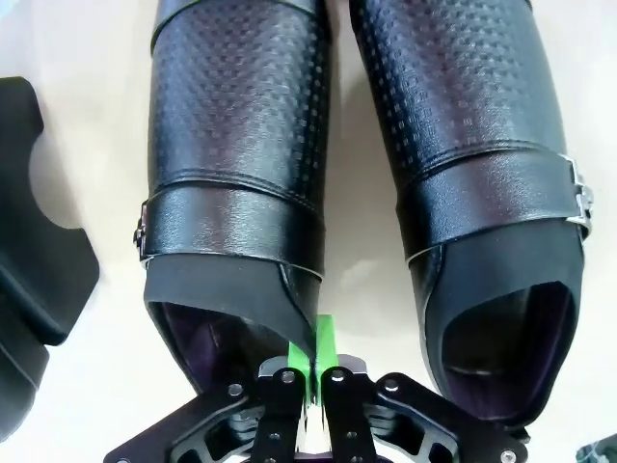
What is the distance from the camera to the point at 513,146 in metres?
0.093

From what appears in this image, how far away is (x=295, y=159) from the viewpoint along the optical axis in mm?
119

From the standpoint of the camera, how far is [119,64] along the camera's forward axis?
16.5 centimetres

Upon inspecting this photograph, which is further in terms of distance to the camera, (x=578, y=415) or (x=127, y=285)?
(x=578, y=415)

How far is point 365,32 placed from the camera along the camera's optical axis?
11.8cm

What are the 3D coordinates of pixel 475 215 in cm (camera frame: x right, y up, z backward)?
(4.8, 0.6, -9.4)

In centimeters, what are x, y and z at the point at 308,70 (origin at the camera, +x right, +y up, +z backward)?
(0.0, 6.4, -12.5)

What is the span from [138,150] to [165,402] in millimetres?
265

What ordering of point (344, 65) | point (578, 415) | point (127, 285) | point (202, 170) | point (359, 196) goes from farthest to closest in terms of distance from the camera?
1. point (578, 415)
2. point (127, 285)
3. point (359, 196)
4. point (344, 65)
5. point (202, 170)

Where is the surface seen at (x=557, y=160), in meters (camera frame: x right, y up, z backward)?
(0.081, 0.025, -0.093)

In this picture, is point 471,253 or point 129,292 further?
point 129,292

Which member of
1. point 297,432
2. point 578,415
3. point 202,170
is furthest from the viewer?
point 578,415

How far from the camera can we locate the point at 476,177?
0.310ft

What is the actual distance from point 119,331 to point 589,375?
439 mm

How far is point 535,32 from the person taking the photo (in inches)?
4.05

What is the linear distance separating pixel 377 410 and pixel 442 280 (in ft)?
0.147

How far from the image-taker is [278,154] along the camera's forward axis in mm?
116

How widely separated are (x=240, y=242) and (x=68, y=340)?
32.7 cm

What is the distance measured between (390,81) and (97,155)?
185 mm

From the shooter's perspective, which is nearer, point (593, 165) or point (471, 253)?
point (471, 253)

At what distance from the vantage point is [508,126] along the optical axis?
0.307 ft

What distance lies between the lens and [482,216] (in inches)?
3.64
